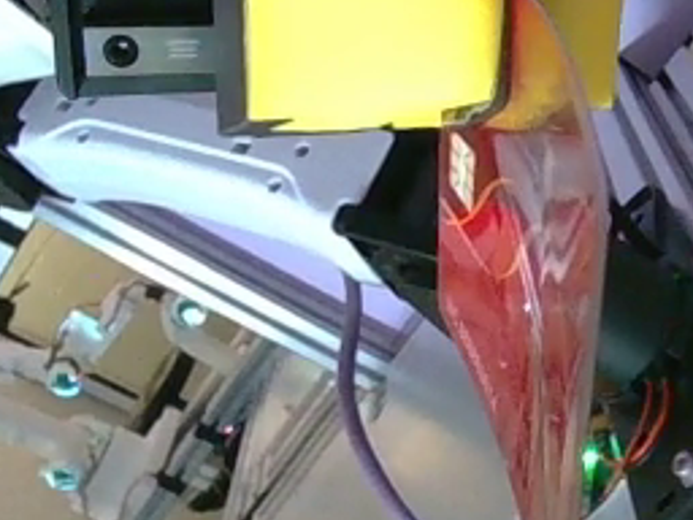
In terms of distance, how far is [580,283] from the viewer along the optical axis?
0.101 m

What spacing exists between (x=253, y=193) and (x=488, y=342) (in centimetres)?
32.4

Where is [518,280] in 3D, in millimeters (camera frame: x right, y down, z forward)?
(20, 2, 120)

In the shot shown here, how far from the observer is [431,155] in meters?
0.413

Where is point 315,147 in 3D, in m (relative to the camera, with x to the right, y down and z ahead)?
(-0.011, -0.046, 0.432)

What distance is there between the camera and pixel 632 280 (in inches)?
17.02

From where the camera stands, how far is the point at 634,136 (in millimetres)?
620

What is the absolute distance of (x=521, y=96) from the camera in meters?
0.115

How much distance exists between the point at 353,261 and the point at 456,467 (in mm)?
232

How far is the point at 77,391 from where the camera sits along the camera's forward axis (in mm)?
1348

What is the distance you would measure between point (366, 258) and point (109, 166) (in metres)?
0.141

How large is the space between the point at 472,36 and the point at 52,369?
1254 mm

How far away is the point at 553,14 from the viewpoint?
0.384 feet

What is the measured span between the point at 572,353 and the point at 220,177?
364 mm

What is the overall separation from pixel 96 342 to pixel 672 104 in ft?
2.790

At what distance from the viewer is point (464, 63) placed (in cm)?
11.7

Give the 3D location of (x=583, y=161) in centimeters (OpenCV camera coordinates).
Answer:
(2.3, -1.0, 10.1)

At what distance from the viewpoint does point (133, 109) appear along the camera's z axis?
18.96 inches
